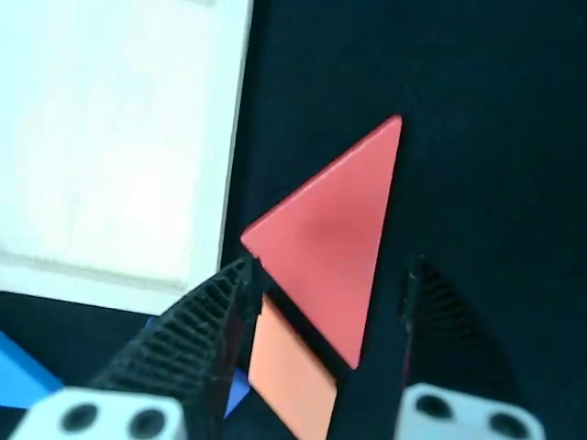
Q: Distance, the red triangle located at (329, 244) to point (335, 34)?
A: 0.070 m.
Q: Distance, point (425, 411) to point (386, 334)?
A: 0.091 m.
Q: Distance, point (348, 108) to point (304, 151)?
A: 0.021 m.
